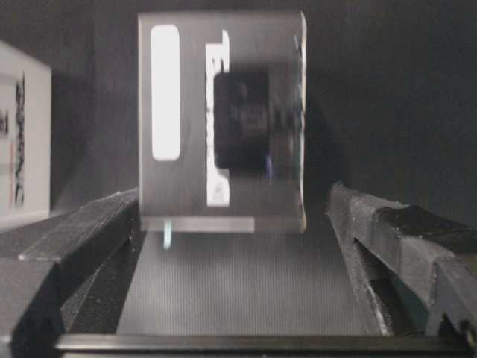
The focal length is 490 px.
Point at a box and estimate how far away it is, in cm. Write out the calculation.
Position in the image: (220, 101)
Endpoints: (139, 121), (303, 121)
Apparent span = 303 − 139 = 164 px
Real span ≈ 4.6 cm
Depth = focal length × real span / apparent span = 490 × 4.6 / 164 = 13.7 cm
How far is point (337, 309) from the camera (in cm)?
19.1
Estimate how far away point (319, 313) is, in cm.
19.1
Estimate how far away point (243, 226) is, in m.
0.135
